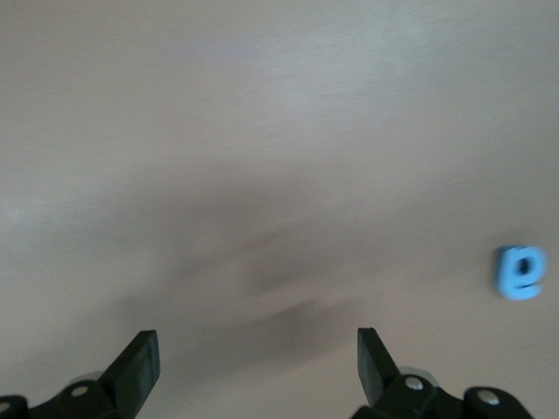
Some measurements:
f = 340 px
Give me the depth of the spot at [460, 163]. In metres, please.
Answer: 0.194 m.
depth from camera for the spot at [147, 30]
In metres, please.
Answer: 0.171 m.
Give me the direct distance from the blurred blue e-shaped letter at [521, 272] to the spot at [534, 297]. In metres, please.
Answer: 0.023 m.
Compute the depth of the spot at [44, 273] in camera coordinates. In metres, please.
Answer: 0.195 m.
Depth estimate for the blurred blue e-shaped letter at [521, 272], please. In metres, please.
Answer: 0.205 m.
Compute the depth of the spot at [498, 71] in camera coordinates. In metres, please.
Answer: 0.184 m.
